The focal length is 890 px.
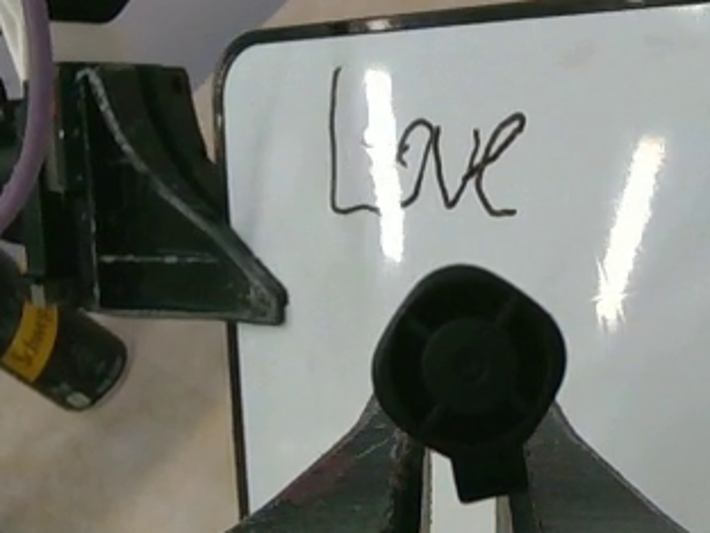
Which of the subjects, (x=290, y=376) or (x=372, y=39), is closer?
(x=372, y=39)

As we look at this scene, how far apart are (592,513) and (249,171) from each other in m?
0.29

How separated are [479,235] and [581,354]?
0.173 feet

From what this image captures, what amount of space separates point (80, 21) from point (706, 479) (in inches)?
11.89

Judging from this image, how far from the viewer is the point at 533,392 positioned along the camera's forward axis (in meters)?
0.08

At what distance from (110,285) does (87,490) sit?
23.9 centimetres

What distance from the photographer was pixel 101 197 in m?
0.37

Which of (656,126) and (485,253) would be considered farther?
(485,253)

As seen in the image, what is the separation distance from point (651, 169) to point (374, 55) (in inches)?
4.32

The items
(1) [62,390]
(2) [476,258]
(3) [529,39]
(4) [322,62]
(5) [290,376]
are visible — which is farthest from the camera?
(1) [62,390]

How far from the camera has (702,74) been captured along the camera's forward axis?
24.6cm

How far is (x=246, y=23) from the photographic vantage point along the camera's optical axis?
847 millimetres

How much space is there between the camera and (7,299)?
54.5cm

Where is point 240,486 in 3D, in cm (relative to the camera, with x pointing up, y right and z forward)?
(-8.9, -4.5, 37.6)

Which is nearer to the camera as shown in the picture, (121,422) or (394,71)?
(394,71)

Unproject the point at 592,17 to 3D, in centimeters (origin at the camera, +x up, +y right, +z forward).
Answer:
(7.7, 7.3, 26.6)

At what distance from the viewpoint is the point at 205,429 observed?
1.816 feet

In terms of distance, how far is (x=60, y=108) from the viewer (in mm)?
363

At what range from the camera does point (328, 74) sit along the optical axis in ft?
1.08

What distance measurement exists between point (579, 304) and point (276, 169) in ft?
0.43

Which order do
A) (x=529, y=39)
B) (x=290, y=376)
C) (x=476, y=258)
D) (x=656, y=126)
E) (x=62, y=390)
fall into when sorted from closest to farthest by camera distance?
(x=656, y=126) < (x=529, y=39) < (x=476, y=258) < (x=290, y=376) < (x=62, y=390)

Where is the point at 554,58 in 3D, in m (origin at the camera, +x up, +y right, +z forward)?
(0.066, 0.063, 0.275)

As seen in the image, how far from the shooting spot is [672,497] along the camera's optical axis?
0.27m
